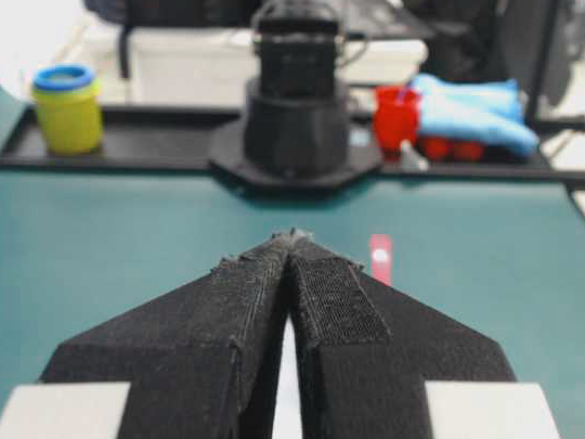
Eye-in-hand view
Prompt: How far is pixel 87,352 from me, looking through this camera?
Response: Looks like 0.067m.

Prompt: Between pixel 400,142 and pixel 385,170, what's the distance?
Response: The distance is about 0.071m.

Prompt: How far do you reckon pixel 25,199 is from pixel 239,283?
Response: Roughly 0.697m.

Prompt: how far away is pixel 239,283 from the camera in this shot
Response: About 0.089m.

